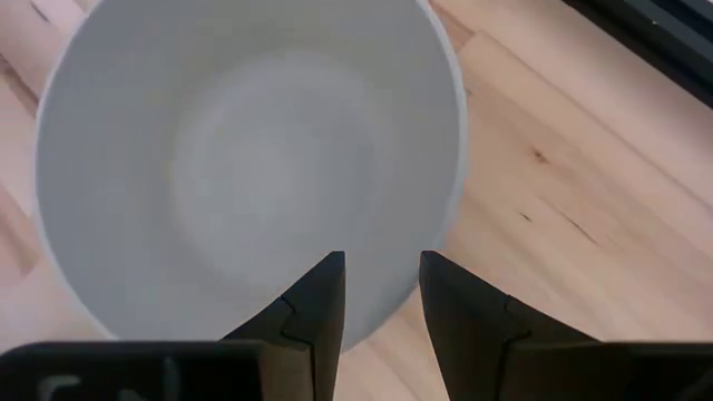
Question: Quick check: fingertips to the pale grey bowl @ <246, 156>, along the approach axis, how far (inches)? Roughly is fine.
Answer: 4 inches

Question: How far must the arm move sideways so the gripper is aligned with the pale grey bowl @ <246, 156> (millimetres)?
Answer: 70 millimetres to the left

